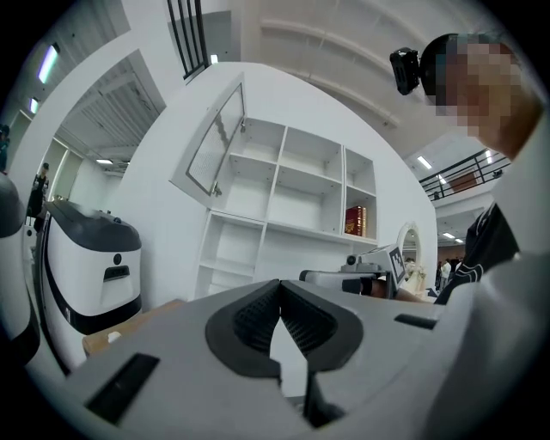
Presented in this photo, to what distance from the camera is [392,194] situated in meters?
1.113

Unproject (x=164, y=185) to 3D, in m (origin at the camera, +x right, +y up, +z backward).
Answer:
(-0.848, 0.236, -0.773)

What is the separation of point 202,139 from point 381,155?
1.760 meters

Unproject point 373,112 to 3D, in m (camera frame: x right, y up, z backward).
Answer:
(3.581, 3.941, -3.393)

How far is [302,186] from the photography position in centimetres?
85.6

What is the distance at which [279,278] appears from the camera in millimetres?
775

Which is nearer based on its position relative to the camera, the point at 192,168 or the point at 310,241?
the point at 192,168

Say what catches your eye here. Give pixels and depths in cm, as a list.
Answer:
- door (216, 142): 46.5 cm
- red book (354, 221): 80.2 cm

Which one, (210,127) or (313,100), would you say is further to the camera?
(313,100)

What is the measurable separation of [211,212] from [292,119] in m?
1.134

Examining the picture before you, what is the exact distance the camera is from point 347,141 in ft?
3.717

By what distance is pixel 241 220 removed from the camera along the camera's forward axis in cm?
58.3

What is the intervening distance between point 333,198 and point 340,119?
45.48 inches

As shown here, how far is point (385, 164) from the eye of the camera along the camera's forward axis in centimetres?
119.1

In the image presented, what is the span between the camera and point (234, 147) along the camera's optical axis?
2.209ft

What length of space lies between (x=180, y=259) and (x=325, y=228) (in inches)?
38.01

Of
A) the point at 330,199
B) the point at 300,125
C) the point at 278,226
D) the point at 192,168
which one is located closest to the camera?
the point at 192,168

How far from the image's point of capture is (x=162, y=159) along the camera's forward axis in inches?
31.66
